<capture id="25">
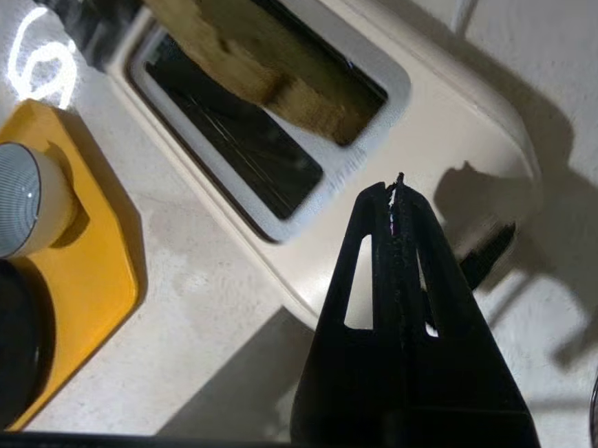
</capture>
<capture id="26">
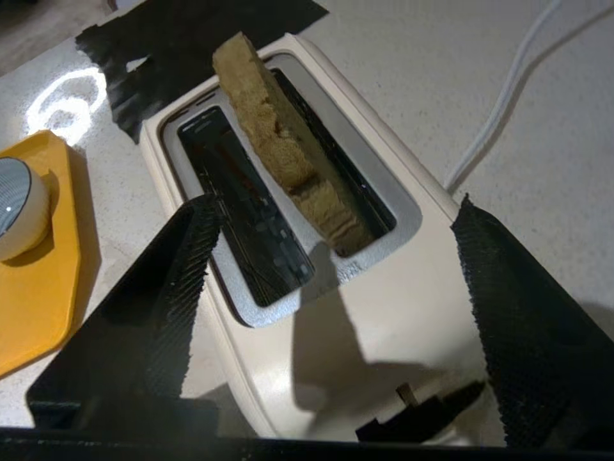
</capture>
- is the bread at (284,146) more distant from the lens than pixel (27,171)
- no
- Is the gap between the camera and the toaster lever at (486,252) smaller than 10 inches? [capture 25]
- yes
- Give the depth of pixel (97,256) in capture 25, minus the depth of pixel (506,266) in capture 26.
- 15.6 inches
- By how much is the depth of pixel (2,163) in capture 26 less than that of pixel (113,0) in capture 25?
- 3.0 inches
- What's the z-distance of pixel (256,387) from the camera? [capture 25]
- 15.2 inches
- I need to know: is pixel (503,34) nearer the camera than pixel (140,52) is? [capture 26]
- yes
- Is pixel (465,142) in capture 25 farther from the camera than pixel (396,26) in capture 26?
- no
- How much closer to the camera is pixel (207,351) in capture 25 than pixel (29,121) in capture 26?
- 5.7 inches
